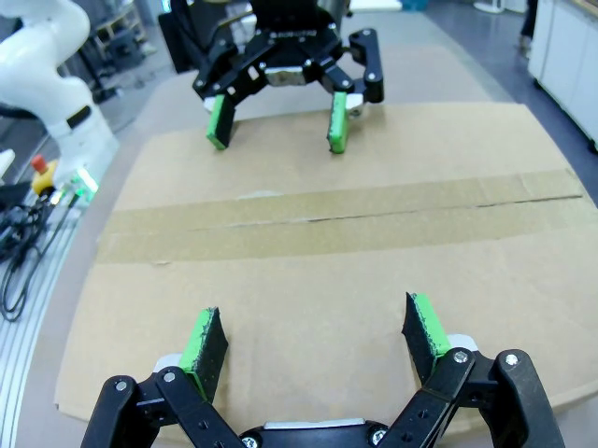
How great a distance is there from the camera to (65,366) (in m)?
0.146

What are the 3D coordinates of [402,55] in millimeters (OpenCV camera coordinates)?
(201, -334, 582)

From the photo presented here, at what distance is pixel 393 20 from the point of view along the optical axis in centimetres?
284.5

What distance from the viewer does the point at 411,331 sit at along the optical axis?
0.413 feet

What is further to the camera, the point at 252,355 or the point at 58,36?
the point at 58,36

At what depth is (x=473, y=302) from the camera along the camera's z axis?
5.70 inches

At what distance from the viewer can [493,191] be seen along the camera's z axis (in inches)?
7.39

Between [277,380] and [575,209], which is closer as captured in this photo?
[277,380]

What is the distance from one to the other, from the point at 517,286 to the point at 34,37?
25.83 inches

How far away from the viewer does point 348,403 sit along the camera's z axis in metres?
0.126

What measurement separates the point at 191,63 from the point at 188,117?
1875mm

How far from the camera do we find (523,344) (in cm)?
12.6

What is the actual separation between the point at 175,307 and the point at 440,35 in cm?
326.1

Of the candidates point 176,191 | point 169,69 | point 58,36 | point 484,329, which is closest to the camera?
point 484,329

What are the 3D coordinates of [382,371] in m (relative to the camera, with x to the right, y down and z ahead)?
(0.036, 0.060, 0.133)

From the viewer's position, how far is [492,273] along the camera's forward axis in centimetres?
15.2

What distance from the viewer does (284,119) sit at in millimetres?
270

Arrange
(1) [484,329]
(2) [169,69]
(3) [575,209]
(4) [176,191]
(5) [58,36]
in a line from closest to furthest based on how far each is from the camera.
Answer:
(1) [484,329], (3) [575,209], (4) [176,191], (5) [58,36], (2) [169,69]

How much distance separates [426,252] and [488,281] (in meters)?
0.037

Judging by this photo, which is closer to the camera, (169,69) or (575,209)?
(575,209)

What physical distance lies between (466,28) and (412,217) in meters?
3.553

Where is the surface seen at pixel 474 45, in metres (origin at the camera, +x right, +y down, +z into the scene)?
(1.532, -1.597, 2.401)

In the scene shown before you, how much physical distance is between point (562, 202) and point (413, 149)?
11.0 cm
